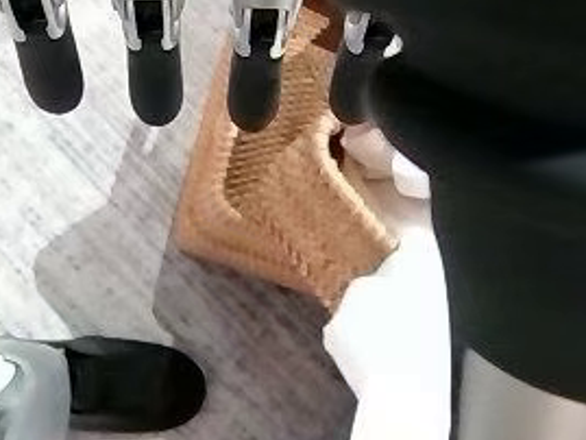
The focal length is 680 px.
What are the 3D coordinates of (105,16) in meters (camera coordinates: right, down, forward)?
(-0.158, -0.172, 0.562)

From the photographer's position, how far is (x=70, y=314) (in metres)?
0.495

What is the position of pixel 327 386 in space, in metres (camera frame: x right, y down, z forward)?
(0.028, 0.138, 0.558)

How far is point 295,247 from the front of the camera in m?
0.415

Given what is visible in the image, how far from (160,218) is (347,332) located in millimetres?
271

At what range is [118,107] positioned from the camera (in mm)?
548

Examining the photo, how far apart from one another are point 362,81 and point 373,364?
0.165 m

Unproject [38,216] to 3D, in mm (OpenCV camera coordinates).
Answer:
(-198, -3, 503)

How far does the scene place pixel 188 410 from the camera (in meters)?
0.503

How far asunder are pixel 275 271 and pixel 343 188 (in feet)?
0.567

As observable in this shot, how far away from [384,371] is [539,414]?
0.760 ft

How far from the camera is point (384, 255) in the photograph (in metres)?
0.337

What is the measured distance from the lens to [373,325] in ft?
0.983

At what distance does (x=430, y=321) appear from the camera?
0.979ft

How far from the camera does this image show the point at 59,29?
0.150 metres

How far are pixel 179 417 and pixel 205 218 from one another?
0.156 m

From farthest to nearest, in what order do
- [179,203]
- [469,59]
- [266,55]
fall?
[179,203], [266,55], [469,59]

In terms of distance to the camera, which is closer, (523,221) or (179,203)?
(523,221)

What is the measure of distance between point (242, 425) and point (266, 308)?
97 mm

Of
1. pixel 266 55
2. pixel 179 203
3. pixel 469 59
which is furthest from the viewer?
pixel 179 203

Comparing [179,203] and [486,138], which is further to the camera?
[179,203]

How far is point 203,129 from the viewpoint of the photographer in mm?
548
